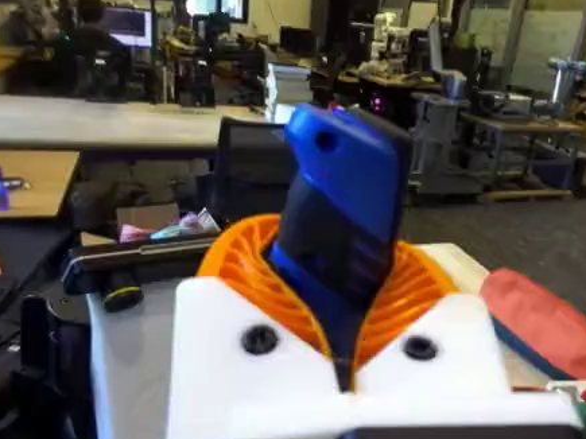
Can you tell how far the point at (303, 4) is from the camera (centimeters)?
559.4 cm
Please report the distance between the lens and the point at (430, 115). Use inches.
160.9 in
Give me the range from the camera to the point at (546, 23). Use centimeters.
527.2 cm
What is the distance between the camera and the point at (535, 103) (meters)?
4.355 m
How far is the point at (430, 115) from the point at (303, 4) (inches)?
95.0 in
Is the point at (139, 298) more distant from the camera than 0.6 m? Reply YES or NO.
NO
